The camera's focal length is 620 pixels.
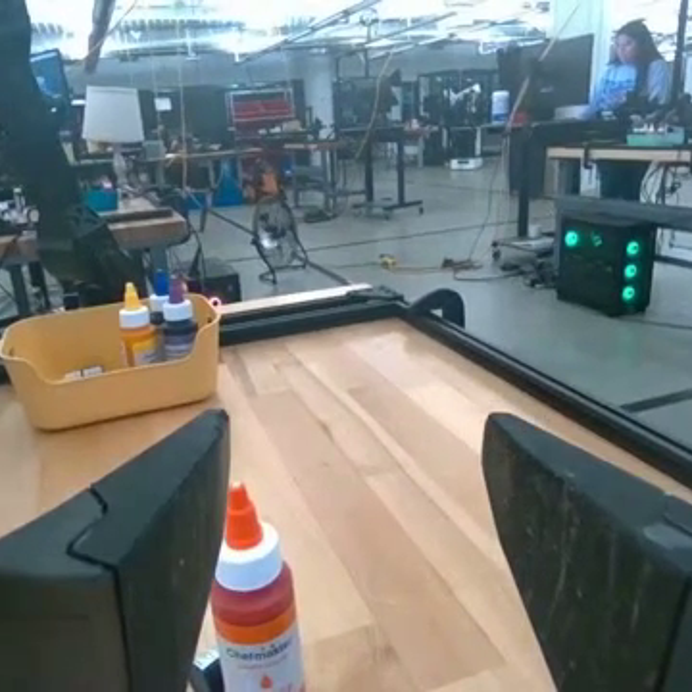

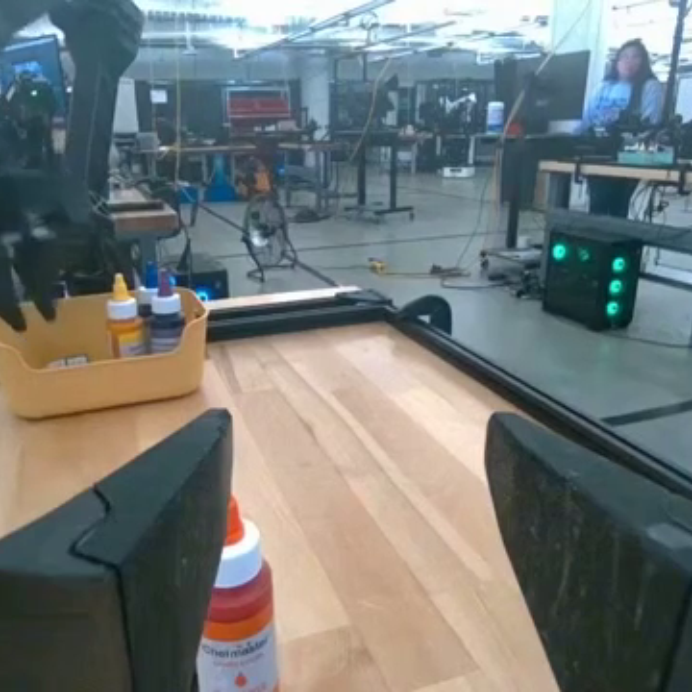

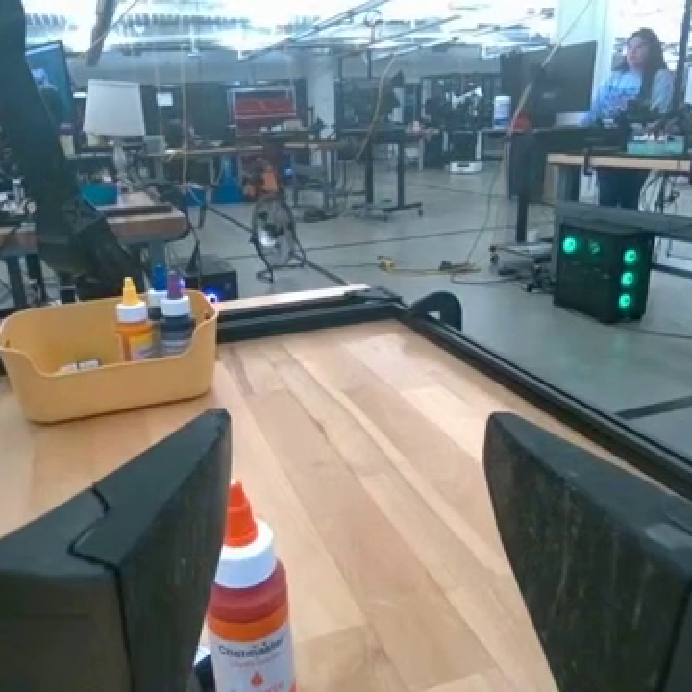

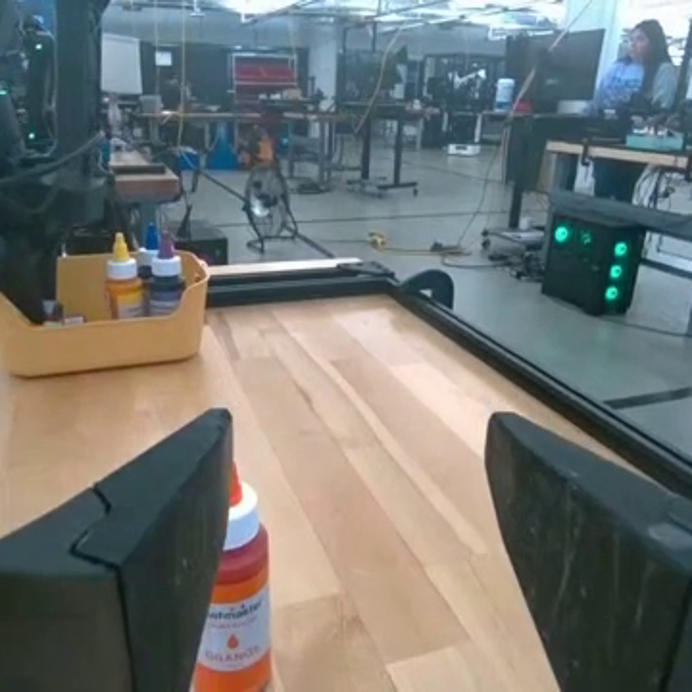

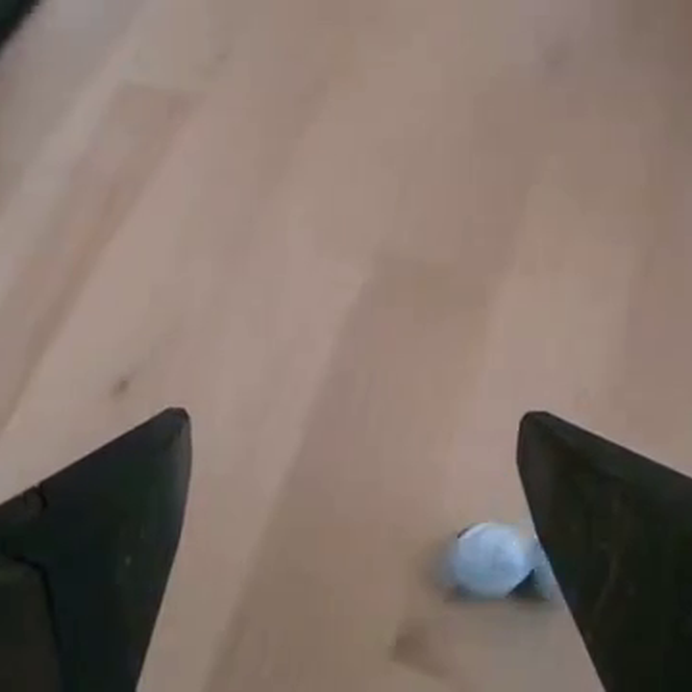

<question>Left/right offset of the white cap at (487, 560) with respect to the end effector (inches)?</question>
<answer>1.4 inches right</answer>
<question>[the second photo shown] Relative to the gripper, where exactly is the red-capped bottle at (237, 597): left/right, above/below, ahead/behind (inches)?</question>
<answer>1.4 inches left, then 4.8 inches down, then 3.7 inches forward</answer>
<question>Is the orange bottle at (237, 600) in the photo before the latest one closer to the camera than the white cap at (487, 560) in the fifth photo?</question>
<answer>No</answer>
